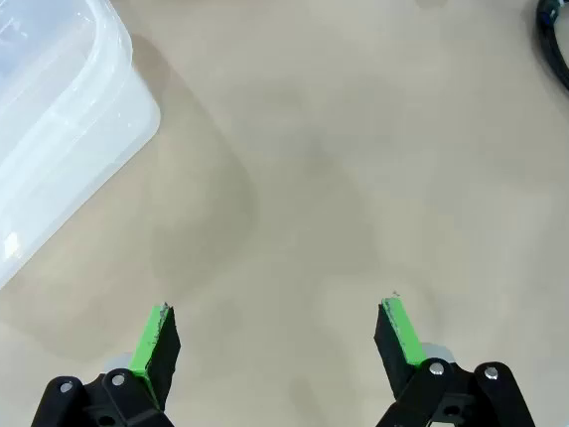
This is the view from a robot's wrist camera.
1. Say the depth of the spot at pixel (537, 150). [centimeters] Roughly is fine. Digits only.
23
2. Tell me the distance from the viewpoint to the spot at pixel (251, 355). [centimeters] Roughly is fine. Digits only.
24
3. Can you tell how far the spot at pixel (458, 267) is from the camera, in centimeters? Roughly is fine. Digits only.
23
